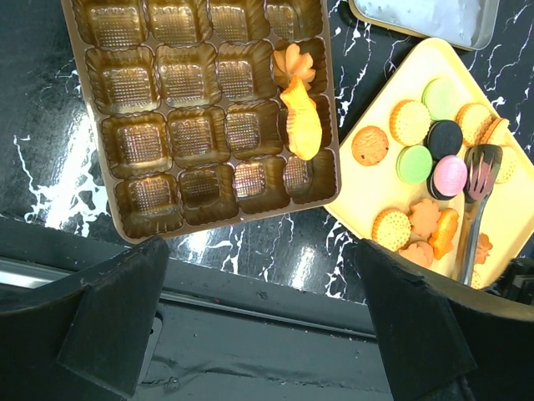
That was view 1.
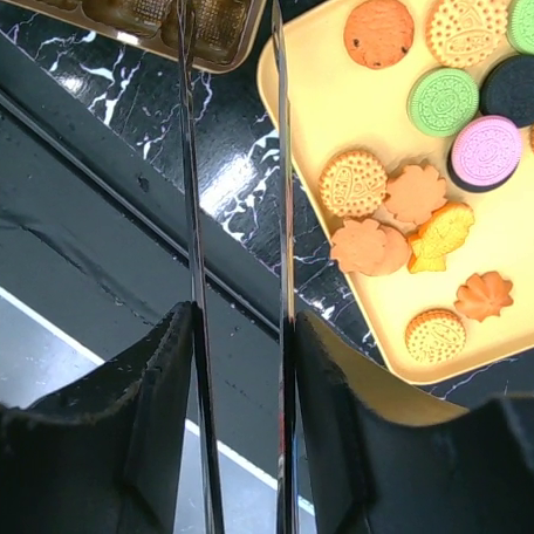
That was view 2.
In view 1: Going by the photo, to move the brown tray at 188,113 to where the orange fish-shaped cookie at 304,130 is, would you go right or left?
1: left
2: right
2: right
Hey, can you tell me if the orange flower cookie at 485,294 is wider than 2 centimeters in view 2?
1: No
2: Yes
2: Yes
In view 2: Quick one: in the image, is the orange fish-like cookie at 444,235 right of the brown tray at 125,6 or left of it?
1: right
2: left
1: right
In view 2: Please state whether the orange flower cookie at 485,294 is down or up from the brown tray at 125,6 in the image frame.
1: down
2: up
1: down
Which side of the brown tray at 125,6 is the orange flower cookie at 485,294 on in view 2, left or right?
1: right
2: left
1: right
